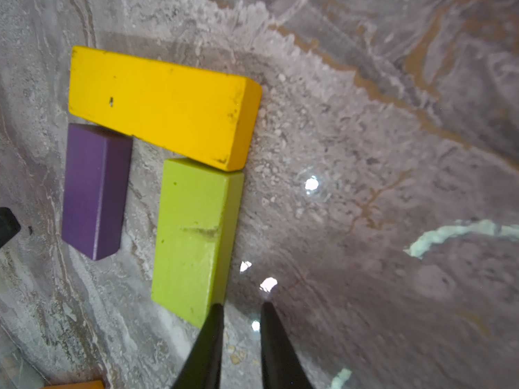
Operator: How far in front of the tool tip does the purple block at pixel [97, 147] sit along the tool axis, ignoring sideways offset, in inches? Leave out the unit.
Robot: 1.6
Operator: Find the gripper displacement, left-right and up-down in the camera view, that aligns it with the small yellow block at pixel [185, 108]. Answer in inches.
Robot: left 0.8 / up 2.9
Operator: If the gripper were to line up with the lime green block at pixel [201, 192], would it shift left or right?
Robot: left
Operator: Should the TCP slide left or right to align with the purple block at pixel [97, 147]?
Robot: left
Operator: Compute the distance along the gripper's forward axis from the finger tips to the lime green block at pixel [201, 192]. Answer in inches. Leave out the unit.
Robot: 0.5
Operator: which way in the cam pic up or down so the jaws face the lime green block at pixel [201, 192]
Robot: up
Operator: If we only count the gripper's forward direction, how far is the small yellow block at pixel [185, 108] from the fingertips, in inches? Leave out the unit.
Robot: 1.0
